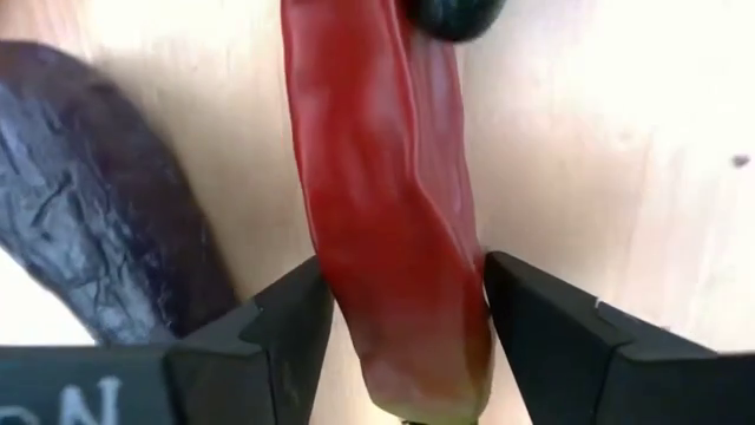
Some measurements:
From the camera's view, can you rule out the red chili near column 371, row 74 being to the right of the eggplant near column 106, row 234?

no

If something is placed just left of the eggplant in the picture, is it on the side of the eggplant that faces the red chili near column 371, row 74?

no

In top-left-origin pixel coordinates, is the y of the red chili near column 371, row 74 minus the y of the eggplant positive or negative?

negative

